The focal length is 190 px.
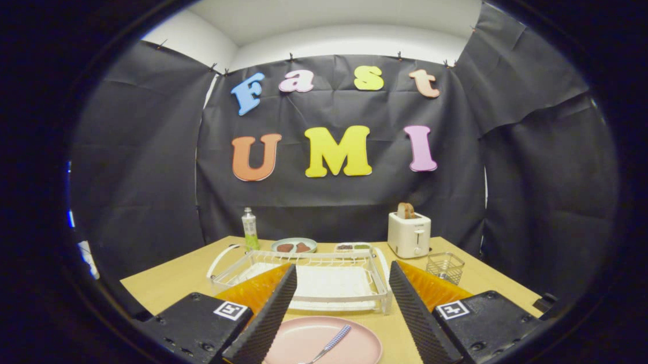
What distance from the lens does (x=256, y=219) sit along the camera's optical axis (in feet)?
3.188

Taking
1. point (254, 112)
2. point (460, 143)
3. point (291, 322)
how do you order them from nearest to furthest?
1. point (291, 322)
2. point (460, 143)
3. point (254, 112)

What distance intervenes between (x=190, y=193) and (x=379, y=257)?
1.074m

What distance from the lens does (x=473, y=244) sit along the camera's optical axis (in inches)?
31.62

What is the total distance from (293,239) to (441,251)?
2.202 ft

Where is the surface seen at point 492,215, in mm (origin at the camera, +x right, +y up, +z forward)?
(971, -209, 724)

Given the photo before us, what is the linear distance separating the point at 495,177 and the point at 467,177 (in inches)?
7.37

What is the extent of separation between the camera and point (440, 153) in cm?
91.1

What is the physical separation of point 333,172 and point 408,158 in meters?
0.418

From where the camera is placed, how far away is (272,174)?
0.992 m

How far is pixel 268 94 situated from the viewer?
3.426ft

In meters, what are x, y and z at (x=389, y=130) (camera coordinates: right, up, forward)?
(0.360, 0.338, 0.968)

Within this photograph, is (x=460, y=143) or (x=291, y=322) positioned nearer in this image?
(x=291, y=322)

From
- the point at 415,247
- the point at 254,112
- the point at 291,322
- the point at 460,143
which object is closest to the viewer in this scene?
the point at 291,322

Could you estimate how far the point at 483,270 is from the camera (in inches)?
12.96

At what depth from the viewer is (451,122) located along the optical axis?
90.4 centimetres

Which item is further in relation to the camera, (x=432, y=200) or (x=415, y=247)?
(x=432, y=200)

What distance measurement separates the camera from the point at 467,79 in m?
0.782

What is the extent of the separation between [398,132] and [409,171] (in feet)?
0.848

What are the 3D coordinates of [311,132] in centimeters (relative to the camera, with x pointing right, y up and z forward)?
(-7.3, 31.6, 100.1)

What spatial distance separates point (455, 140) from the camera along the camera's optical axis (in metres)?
0.893

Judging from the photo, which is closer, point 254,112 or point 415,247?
point 415,247

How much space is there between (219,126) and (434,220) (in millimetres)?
1476
